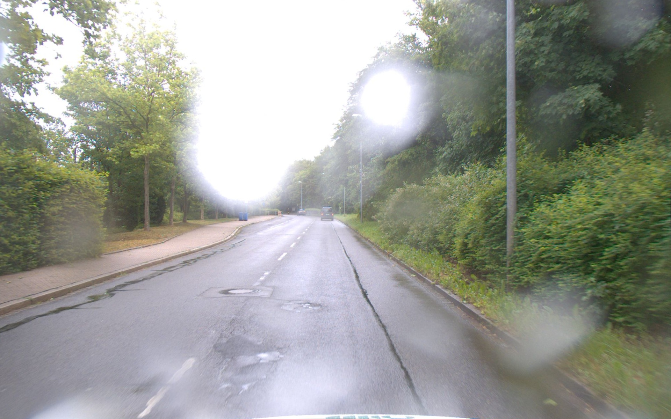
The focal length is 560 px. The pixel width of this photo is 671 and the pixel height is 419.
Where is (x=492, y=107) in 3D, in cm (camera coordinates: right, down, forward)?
(311, -193, 1159)

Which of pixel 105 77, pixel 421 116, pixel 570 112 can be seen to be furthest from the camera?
pixel 421 116

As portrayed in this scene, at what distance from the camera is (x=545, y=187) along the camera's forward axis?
30.3 ft

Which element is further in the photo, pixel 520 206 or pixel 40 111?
pixel 40 111

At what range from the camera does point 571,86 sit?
1156 cm

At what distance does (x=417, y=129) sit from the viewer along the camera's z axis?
127 feet

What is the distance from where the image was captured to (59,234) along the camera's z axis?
14.5 metres

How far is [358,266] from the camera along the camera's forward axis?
15202 millimetres

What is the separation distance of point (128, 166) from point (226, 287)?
2133 cm

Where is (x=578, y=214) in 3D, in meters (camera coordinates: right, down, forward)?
(2.96, 0.10, 7.05)

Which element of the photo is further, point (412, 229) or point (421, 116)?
point (421, 116)

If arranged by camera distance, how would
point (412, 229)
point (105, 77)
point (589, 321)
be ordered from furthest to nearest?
point (105, 77), point (412, 229), point (589, 321)

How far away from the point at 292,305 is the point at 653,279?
5213 millimetres

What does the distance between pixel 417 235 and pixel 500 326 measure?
10.3 metres

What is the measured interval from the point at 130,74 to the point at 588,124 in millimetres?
24437

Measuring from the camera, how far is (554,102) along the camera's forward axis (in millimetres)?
10670

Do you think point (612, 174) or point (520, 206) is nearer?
point (612, 174)

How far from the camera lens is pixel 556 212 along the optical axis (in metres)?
7.36

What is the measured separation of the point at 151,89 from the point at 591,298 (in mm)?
25025

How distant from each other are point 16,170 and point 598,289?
11.9m

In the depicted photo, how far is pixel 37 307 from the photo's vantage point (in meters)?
9.04

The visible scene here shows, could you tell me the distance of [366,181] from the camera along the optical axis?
4804 centimetres

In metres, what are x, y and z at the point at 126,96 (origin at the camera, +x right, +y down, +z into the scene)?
(-10.52, -5.15, 27.69)
